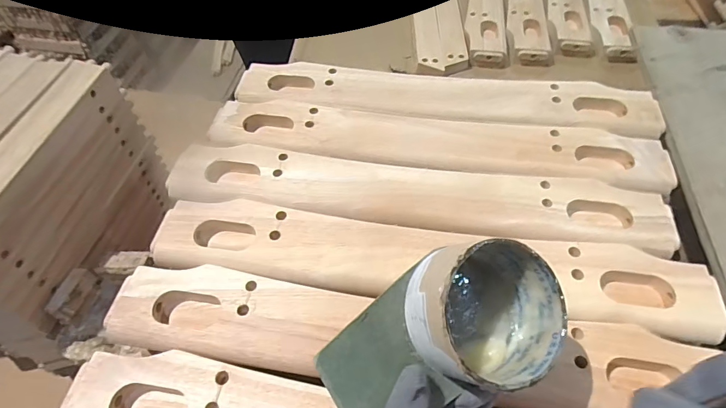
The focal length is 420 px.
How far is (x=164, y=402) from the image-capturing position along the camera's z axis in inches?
13.01

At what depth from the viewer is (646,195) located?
1.327 feet

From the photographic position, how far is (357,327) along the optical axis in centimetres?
24.6

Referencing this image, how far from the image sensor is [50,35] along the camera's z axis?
170.4cm

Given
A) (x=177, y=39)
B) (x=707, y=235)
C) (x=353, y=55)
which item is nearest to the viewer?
(x=707, y=235)

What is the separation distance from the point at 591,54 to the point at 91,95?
2.616 feet

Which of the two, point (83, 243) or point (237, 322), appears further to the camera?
point (83, 243)

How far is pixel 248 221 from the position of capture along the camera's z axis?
15.85 inches

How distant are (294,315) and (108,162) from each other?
37.4 cm

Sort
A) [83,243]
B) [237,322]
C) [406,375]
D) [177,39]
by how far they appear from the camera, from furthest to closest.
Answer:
[177,39], [83,243], [237,322], [406,375]

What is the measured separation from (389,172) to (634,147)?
261 millimetres

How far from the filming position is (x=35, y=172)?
1.481 feet

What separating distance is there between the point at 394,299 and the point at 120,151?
482mm

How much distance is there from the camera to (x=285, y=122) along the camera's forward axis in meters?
0.494

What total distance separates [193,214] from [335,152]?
158 millimetres

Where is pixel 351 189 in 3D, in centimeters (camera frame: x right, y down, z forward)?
(-1.2, -1.5, 42.6)

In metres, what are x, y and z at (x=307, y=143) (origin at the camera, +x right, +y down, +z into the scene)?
(-0.062, -0.067, 0.467)

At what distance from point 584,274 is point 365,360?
8.83 inches

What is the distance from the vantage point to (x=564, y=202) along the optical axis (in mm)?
405

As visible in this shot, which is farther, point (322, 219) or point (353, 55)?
point (353, 55)

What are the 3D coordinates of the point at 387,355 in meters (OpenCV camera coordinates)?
(0.015, 0.091, 0.250)

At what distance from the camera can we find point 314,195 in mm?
425

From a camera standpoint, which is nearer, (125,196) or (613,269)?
(613,269)
